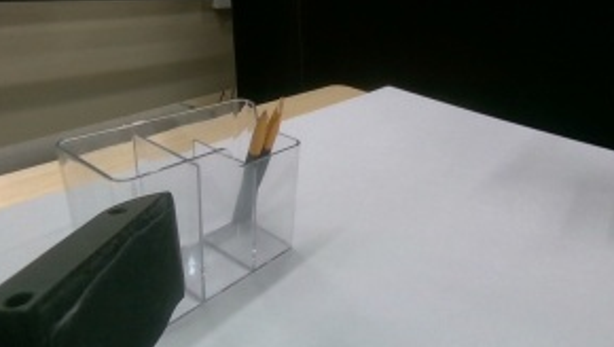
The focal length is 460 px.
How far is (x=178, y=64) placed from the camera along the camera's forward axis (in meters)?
1.839

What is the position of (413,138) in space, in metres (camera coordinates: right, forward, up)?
(0.134, 0.562, 0.044)

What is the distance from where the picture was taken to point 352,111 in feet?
2.092

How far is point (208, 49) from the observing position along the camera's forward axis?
1.923 metres

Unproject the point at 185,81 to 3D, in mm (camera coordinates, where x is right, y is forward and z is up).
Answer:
(-475, 1888, 365)

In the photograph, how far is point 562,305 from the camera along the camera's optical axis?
30.2 centimetres

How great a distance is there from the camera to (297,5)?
59.95 inches

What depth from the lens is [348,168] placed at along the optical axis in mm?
479

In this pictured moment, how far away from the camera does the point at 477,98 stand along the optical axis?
1.301m

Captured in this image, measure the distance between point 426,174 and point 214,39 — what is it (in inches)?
64.18

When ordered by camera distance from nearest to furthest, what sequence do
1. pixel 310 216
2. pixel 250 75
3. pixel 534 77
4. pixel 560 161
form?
pixel 310 216 → pixel 560 161 → pixel 534 77 → pixel 250 75

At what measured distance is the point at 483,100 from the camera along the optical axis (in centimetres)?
128.9

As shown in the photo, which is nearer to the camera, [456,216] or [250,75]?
[456,216]

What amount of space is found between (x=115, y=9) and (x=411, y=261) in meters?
1.531

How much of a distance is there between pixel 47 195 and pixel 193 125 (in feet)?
0.552

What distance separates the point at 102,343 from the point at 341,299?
246mm

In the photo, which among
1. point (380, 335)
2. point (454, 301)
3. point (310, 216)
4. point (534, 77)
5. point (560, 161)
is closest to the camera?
point (380, 335)

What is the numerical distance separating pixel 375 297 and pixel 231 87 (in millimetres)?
1888

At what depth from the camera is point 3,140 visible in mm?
1446

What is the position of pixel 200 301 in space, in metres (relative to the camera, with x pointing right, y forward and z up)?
(-0.064, 0.287, -0.078)

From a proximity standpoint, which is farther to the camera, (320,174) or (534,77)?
(534,77)

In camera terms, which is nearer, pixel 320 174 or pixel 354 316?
pixel 354 316

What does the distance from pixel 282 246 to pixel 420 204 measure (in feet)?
0.488
